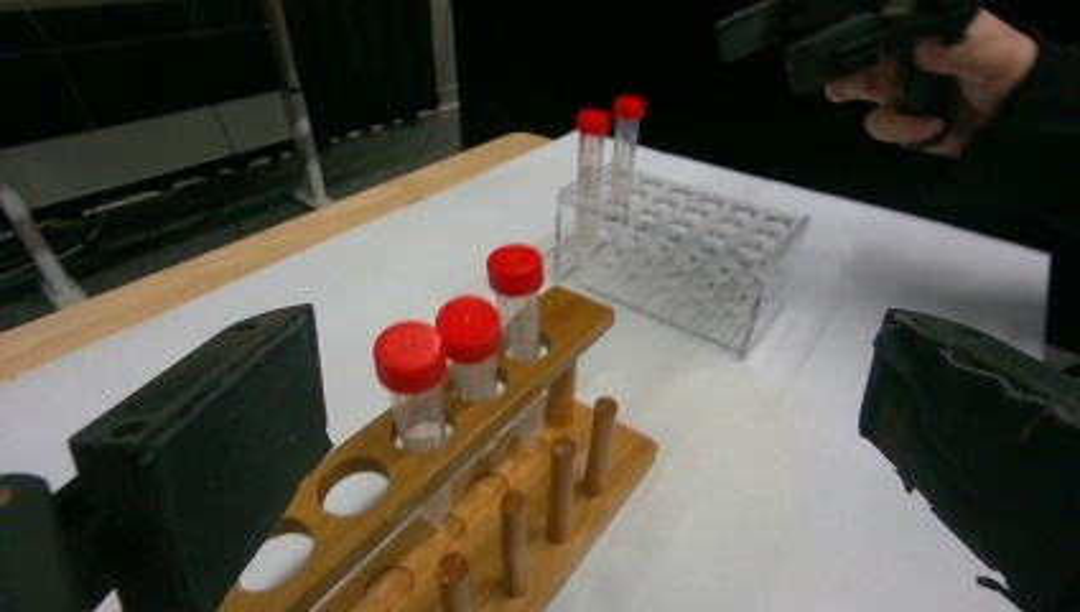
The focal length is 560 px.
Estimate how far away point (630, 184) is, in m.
0.414
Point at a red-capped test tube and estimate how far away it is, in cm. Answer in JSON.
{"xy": [467, 320], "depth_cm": 17.7}
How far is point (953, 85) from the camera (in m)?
0.320
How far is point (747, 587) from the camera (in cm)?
23.8
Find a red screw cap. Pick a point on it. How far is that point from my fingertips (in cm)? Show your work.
Where the fingertips would meet: pixel (587, 343), depth ≈ 11.4 cm
Red screw cap: pixel (411, 358), depth ≈ 15.8 cm
Ahead = object depth - fingertip depth = 15.8 - 11.4 = 4.4 cm
Right of the fingertips ≈ -4.6 cm
Down from the fingertips ≈ 0.7 cm
Distance = sqrt(ahead^2 + right^2 + down^2) = sqrt(4.4^2 + (-4.6)^2 + 0.7^2) = 6.4 cm
